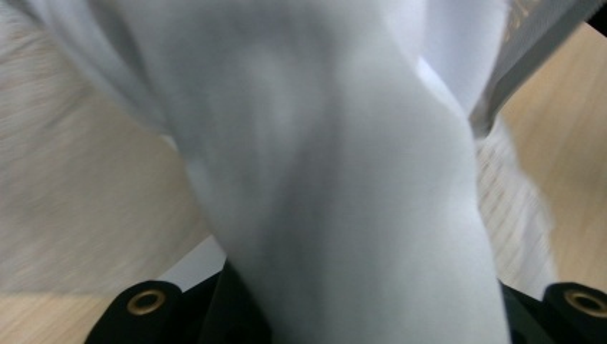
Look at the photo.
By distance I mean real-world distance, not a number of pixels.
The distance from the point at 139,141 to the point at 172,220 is 5.2 centimeters.
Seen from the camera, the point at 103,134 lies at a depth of 18.1 centimeters.
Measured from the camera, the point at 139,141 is 18.3 centimeters away.
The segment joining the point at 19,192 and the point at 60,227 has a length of 2.9 centimeters.
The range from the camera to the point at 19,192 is 16.3 centimeters.
